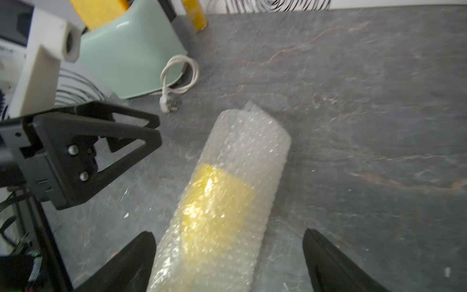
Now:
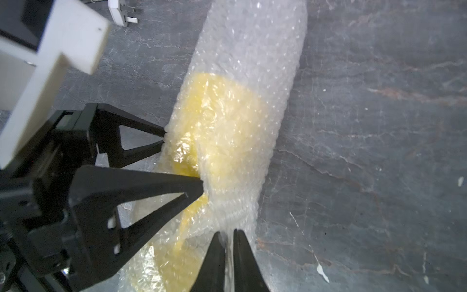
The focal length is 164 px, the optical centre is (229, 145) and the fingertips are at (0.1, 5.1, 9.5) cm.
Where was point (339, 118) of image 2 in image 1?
[326, 196]
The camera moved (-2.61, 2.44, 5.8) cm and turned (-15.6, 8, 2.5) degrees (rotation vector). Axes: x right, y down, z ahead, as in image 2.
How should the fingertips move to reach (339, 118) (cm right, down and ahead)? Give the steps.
Same point in image 1: (326, 196)
Lens distortion: small
With the camera's turn undone = (326, 196) rotated by (15.6, -8, -2.5) degrees = (295, 145)
Parallax in x = 295 - 339 = -44 px
Pixels from centre = 295 - 229 = 66 px
Depth = (focal length * move right - pixels from centre * move ahead) / parallax = (164 * (-2.61) - 66 * 5.8) / (-44) = (-428.04 - 382.8) / (-44) = -810.84 / (-44) = 18.4 cm
Right of the camera: about 12.4 cm
Down from the camera: about -2.8 cm
Offset = (right, down, depth) - fingertips = (12.4, -2.8, 18.4) - (0.1, 5.1, 9.5) = (12.3, -7.9, 8.9) cm
Between the fingers? no
